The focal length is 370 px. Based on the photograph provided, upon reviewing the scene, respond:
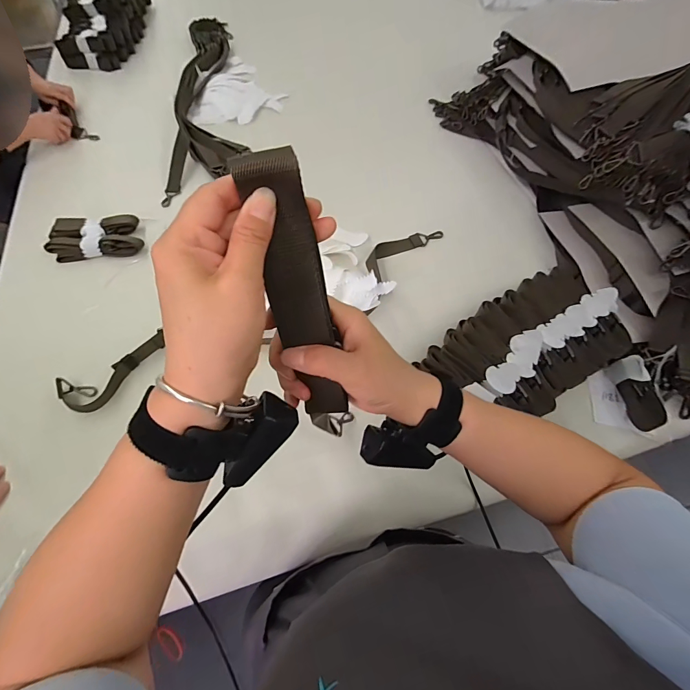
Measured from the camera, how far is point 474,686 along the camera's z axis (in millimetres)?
202

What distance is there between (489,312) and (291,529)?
0.484m

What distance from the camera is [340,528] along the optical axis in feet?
1.839

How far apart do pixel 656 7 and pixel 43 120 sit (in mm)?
1686

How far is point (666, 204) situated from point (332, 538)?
838mm

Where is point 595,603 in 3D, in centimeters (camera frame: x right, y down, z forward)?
(16.3, 16.8, 24.1)

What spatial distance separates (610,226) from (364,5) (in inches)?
66.93

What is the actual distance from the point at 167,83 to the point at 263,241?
1.457 m

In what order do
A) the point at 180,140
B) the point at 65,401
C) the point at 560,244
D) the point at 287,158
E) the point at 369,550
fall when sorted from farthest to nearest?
the point at 180,140, the point at 560,244, the point at 65,401, the point at 369,550, the point at 287,158

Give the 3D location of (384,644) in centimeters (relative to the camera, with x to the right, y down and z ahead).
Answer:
(2.5, 18.6, 23.0)

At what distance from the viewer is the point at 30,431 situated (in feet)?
2.071

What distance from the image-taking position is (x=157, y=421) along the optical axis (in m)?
0.211

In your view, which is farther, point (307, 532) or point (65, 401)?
point (65, 401)

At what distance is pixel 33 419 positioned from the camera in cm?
63.6

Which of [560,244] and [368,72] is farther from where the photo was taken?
[368,72]

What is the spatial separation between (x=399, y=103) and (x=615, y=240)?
0.798m

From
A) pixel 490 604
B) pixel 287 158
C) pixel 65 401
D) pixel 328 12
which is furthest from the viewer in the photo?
pixel 328 12

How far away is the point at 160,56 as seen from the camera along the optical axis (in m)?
1.381

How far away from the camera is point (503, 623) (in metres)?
0.236

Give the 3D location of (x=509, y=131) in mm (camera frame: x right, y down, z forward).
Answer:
(431, -562, 970)

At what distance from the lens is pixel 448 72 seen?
4.019ft

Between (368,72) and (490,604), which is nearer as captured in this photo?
(490,604)

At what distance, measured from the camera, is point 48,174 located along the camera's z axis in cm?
103.3
